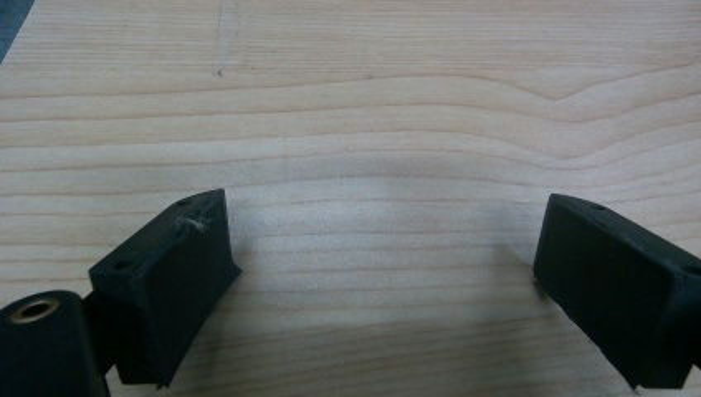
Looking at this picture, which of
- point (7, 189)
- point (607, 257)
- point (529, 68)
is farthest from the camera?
point (529, 68)

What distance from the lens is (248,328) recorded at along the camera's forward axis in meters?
0.094

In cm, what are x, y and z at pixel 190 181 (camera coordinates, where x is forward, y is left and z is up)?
(11.3, 5.1, 0.6)

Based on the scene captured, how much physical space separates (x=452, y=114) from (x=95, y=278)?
11.0 cm

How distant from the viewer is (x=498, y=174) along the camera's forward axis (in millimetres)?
114

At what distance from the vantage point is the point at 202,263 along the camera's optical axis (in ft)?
0.238

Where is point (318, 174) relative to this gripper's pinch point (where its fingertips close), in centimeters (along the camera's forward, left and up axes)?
(0.1, 2.0, 1.5)

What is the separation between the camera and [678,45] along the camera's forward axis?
140 mm

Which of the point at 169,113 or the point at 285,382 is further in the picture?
the point at 169,113

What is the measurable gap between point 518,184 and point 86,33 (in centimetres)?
17.2

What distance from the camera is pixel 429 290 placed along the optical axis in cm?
9.8

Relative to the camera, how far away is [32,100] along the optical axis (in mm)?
128

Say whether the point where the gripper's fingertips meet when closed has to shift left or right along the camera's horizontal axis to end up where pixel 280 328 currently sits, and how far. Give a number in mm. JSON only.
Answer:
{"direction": "left", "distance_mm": 28}

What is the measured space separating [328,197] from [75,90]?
0.338 feet

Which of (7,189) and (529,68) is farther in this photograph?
(529,68)

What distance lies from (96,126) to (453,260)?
12.6 centimetres

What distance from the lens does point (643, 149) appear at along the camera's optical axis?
11.8 centimetres

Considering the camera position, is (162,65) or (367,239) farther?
(162,65)

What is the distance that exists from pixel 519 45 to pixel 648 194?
0.071 m

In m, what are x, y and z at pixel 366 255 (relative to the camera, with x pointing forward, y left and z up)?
(0.103, -0.004, -0.016)

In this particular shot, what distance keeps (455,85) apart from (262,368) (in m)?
0.111

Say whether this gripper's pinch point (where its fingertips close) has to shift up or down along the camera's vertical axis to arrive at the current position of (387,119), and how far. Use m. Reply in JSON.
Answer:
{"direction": "up", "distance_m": 0.035}

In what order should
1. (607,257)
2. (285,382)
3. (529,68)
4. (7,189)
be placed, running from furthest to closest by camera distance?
(529,68) → (7,189) → (285,382) → (607,257)

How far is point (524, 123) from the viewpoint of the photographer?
123mm

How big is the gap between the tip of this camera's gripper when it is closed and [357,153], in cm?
2.4

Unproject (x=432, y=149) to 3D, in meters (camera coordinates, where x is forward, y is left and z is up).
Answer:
(0.119, -0.027, 0.016)

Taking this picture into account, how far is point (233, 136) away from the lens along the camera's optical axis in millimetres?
121
